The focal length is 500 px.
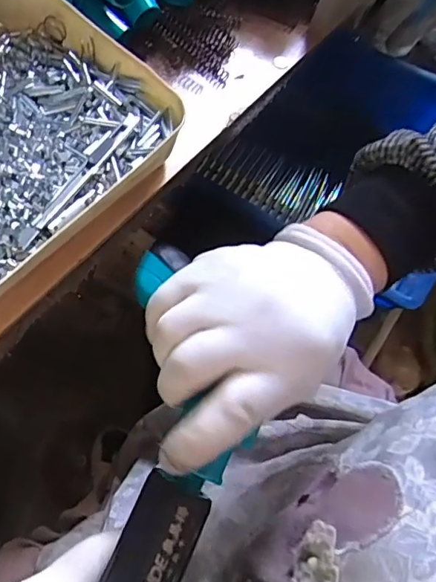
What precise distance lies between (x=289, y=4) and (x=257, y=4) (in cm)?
3.3

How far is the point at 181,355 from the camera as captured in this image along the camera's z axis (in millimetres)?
246

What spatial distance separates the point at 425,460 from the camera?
0.835 feet

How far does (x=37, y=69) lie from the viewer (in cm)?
38.6

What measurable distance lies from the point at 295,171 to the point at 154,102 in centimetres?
41.1

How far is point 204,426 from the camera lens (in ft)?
0.78

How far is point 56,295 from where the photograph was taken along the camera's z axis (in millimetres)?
343

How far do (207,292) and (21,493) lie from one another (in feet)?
2.17

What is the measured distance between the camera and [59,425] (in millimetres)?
862

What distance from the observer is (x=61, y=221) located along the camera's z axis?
1.007 feet

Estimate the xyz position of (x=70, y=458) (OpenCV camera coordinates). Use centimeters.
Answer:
(-25.7, 28.1, 84.3)

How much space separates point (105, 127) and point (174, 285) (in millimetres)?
164

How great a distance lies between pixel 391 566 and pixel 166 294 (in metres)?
0.15

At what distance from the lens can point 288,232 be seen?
30.9 centimetres

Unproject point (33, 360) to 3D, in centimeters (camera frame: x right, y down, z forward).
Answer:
(-34.0, 12.3, 86.7)

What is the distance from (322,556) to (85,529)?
32.7cm

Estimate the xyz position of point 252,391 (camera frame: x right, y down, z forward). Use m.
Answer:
(0.012, 0.044, 0.239)

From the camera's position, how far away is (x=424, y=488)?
24.5 cm
